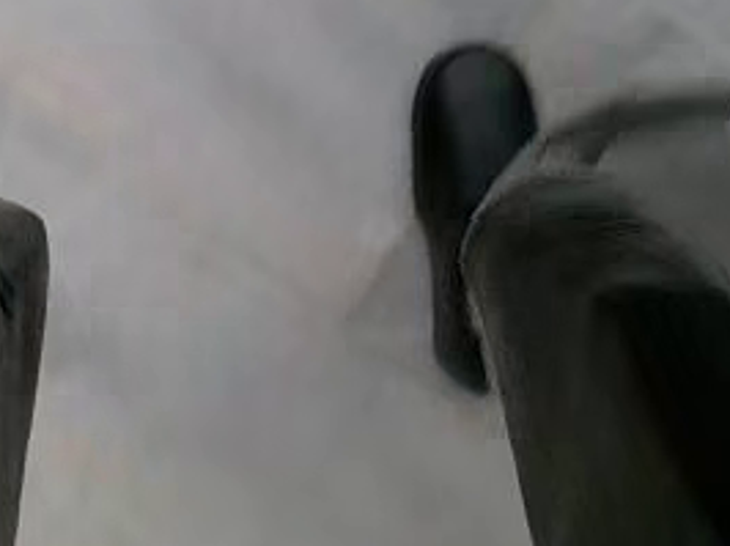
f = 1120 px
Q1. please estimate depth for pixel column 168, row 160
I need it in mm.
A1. 605 mm

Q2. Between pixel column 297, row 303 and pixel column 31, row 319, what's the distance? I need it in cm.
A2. 53.8 cm

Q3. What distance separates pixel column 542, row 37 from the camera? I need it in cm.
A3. 62.0 cm

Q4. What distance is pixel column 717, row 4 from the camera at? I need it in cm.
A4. 63.0 cm

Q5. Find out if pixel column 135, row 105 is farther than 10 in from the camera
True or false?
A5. true

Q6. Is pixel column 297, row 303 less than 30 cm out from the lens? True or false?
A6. false

